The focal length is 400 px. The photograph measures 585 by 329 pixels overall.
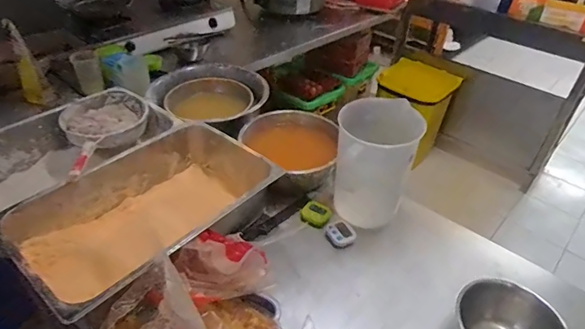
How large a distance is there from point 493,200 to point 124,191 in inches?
78.63

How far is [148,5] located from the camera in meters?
1.715

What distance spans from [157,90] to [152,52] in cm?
40.5

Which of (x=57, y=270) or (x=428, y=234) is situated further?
(x=428, y=234)

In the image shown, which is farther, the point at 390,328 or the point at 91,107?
the point at 91,107

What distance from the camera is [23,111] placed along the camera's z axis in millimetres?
1332

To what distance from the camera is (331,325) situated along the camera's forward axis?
80.0cm

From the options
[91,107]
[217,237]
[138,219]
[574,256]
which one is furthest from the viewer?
[574,256]

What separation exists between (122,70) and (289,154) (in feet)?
2.174

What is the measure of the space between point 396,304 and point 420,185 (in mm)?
1516

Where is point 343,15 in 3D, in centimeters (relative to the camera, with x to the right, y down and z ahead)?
(27.4, -79.5, 214.7)

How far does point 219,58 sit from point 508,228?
168.2cm

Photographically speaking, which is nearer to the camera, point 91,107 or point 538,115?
point 91,107

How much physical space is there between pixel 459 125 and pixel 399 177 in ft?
6.035

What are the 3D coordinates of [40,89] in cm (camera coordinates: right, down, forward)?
(-83.5, -25.0, 131.3)

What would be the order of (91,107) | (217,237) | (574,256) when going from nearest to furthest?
(217,237) → (91,107) → (574,256)

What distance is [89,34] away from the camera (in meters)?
1.740

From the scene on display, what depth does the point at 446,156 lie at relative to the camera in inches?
102.87

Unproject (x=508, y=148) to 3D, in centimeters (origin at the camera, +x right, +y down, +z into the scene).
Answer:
(124.7, -9.1, 237.0)

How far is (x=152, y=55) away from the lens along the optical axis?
157.6 cm

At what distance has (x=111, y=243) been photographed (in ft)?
2.979

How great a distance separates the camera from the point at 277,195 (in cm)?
101.4

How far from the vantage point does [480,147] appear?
247.4 cm
